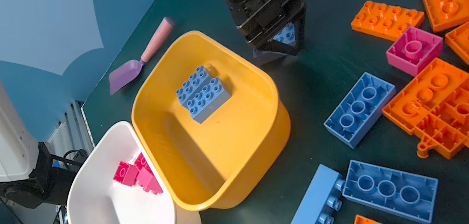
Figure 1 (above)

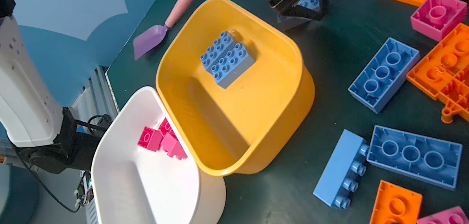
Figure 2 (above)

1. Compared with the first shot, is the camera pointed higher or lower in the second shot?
lower
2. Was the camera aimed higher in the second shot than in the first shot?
no
